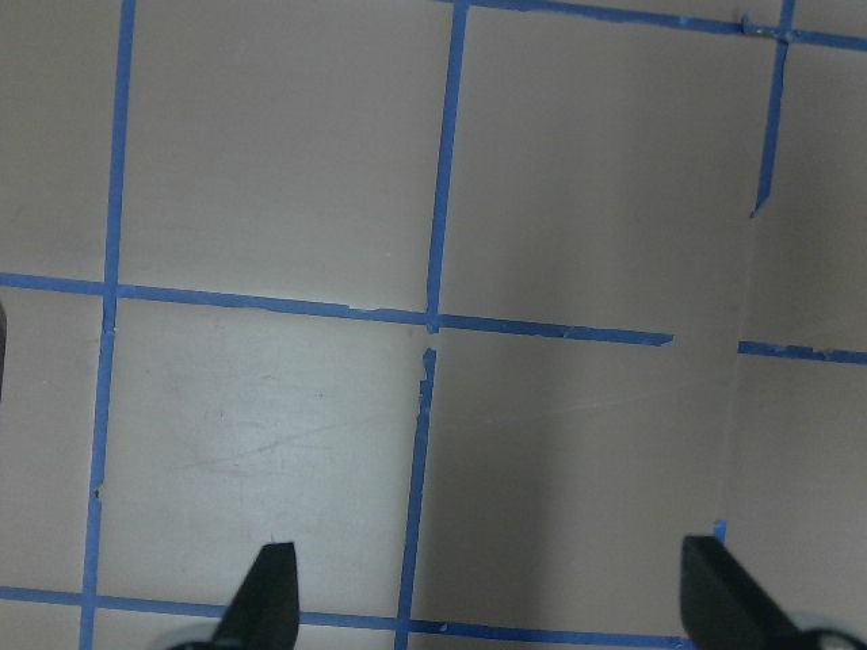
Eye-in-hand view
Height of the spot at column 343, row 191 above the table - 0.000 m
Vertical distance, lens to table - 0.474 m
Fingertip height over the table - 0.317 m
